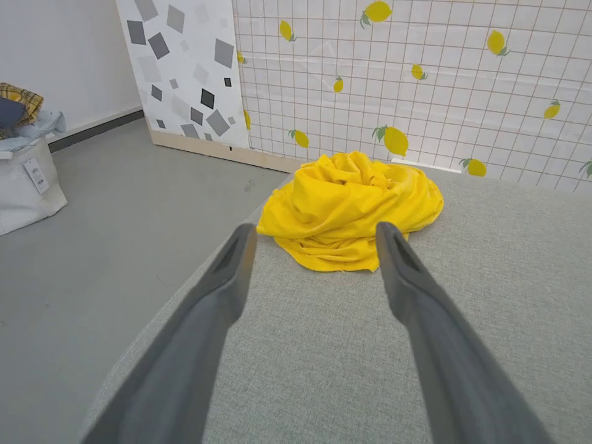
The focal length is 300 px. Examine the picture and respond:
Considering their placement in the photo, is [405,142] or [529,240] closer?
[529,240]

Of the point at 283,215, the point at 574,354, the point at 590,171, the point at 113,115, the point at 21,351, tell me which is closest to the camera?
the point at 574,354

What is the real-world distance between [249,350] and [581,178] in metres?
1.05

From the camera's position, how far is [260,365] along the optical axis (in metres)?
0.24

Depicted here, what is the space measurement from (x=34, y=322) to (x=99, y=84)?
1.36m

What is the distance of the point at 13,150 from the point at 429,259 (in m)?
1.18

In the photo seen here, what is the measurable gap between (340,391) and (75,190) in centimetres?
138.5

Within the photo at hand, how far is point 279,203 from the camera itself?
0.34 m

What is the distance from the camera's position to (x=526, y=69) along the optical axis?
738mm

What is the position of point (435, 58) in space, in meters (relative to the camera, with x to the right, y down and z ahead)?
(0.388, -0.457, 0.812)

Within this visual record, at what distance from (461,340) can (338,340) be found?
0.605 feet

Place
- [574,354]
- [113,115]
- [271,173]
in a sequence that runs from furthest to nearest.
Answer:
[113,115]
[271,173]
[574,354]

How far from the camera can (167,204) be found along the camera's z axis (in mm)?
1120

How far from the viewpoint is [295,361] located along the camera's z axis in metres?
0.24

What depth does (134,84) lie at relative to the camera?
173.3 cm

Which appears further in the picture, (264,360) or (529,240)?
(529,240)

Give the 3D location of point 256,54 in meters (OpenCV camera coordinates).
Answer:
(-0.137, -0.575, 1.019)

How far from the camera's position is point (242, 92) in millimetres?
1125

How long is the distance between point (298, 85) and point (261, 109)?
0.18 meters

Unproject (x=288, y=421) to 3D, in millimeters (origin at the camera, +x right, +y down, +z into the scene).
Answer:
(-5, 136, 209)

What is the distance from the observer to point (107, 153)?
58.89 inches

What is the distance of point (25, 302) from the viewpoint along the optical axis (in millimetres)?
777

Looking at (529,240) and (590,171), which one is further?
(590,171)
